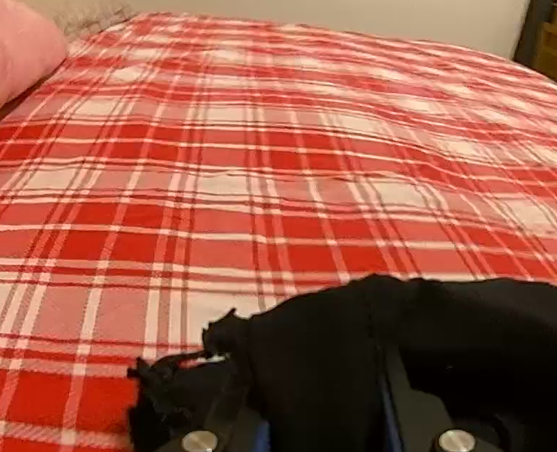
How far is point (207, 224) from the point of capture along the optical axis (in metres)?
0.330

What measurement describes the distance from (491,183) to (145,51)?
0.641m

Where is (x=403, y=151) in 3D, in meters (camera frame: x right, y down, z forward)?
(0.146, -0.089, 0.501)

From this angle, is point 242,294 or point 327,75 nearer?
point 242,294

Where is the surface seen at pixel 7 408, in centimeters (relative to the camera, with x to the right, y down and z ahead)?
(-13.9, 8.8, 17.7)

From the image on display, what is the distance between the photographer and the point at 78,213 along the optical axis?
0.319m

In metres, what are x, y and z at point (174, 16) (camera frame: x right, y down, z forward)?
(-0.320, -0.621, 1.182)

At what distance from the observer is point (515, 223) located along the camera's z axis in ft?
1.311

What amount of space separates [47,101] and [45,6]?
47.2 cm

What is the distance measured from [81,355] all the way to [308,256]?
0.169 meters

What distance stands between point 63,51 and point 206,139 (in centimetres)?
38.8

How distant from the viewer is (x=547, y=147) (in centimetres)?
61.7

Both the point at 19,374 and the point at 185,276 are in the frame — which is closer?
the point at 19,374

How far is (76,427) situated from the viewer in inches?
7.02

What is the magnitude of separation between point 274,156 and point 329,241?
145 mm

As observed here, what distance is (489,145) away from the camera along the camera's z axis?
57.9 centimetres

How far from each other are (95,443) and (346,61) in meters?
0.866

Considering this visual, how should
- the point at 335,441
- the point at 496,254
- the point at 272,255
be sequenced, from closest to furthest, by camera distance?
1. the point at 335,441
2. the point at 272,255
3. the point at 496,254

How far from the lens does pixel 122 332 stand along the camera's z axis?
23.2 centimetres

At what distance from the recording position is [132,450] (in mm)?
175

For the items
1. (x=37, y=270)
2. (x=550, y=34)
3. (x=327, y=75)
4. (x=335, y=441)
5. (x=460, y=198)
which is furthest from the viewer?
(x=550, y=34)

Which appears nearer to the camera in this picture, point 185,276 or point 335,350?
point 335,350

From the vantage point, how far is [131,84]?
0.579 m
